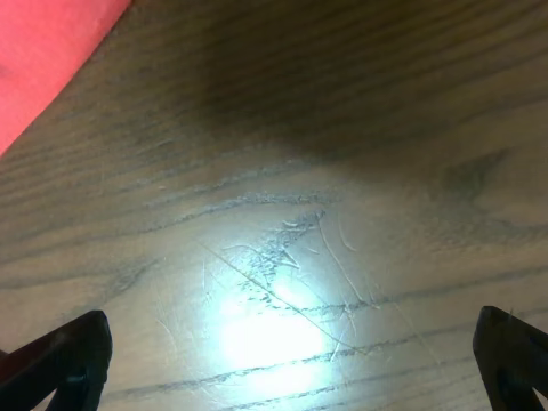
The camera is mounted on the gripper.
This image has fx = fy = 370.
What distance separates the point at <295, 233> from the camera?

Its depth is about 16 centimeters.

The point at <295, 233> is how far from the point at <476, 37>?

Close to 11 centimeters.

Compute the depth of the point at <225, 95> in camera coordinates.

Somewhere near 15 centimeters.

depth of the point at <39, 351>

Around 7 centimeters.

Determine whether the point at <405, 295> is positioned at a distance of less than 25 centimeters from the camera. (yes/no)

yes

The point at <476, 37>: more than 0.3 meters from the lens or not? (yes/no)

no

